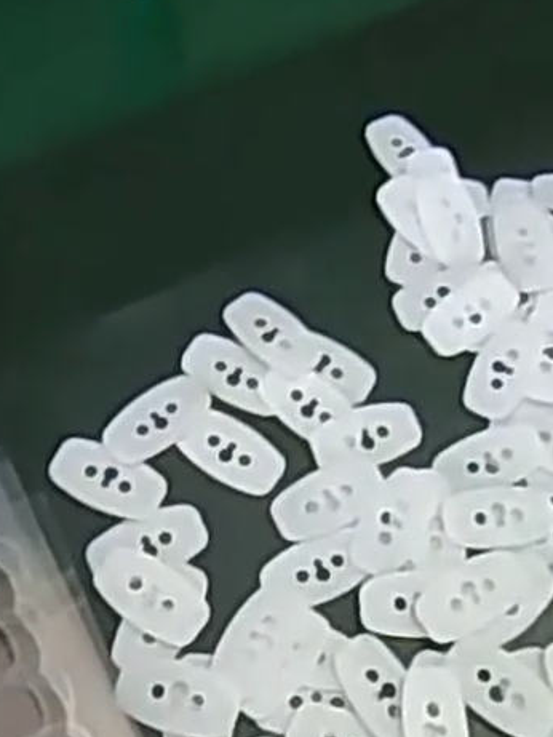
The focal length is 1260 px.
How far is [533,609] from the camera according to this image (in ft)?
1.079

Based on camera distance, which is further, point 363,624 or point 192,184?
point 192,184

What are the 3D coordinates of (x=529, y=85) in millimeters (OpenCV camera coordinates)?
(83, -93, 410)

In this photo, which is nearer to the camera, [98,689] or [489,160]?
[98,689]

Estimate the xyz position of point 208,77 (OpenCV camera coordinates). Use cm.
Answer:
(-2.2, -9.6, 41.3)

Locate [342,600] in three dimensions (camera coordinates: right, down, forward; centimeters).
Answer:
(1.7, 6.0, 32.6)

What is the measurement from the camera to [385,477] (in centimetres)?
34.1

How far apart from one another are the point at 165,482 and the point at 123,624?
0.040 metres

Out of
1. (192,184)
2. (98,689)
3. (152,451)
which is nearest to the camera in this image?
(98,689)

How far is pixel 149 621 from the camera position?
0.321 m

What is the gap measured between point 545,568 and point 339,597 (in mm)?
56

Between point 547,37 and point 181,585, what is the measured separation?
22.3 cm

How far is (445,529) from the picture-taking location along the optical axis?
0.336m

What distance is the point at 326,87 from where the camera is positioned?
0.409 m

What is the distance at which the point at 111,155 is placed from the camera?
1.267ft

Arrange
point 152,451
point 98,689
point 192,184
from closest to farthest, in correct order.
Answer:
point 98,689, point 152,451, point 192,184

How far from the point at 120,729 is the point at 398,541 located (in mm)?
86

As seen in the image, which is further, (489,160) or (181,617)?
(489,160)

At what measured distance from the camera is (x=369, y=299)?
0.368 meters

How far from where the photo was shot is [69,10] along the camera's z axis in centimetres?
43.9

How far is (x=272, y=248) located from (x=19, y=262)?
0.241ft

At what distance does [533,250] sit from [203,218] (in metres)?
0.099

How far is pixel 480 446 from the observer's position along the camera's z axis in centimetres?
34.9
